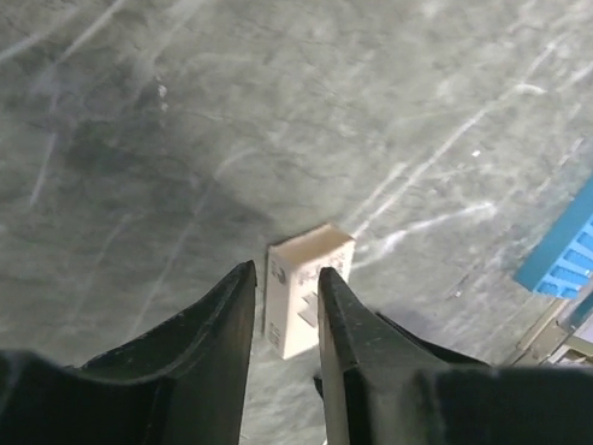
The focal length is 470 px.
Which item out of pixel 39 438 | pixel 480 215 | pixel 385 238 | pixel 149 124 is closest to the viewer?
pixel 39 438

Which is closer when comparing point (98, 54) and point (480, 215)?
point (98, 54)

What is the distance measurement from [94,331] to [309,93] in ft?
0.338

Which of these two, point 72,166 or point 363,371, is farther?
point 72,166

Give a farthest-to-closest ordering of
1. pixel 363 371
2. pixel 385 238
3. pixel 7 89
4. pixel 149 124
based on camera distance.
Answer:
pixel 385 238, pixel 149 124, pixel 7 89, pixel 363 371

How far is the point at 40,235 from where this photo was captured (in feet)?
0.405

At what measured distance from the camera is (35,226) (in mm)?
122

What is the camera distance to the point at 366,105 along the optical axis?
6.51 inches

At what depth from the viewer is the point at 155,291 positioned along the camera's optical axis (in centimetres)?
15.8

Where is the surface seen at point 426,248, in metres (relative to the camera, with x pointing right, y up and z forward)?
(0.071, -0.014, 0.255)

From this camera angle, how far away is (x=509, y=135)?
0.238 metres

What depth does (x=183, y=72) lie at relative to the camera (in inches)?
4.74

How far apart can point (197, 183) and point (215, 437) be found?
77mm

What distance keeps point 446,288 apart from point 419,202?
10.5 centimetres

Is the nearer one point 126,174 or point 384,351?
point 384,351

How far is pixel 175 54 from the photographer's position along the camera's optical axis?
0.382ft

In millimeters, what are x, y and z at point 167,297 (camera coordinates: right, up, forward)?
(-44, -26, 163)

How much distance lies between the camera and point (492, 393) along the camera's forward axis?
0.032 m

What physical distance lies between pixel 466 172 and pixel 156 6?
0.173 meters

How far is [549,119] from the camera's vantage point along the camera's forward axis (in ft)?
0.831

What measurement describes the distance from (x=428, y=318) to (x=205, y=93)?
0.241 m

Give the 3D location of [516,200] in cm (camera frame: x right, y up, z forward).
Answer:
(13.8, 1.4, 29.1)

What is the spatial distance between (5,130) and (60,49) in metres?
0.022
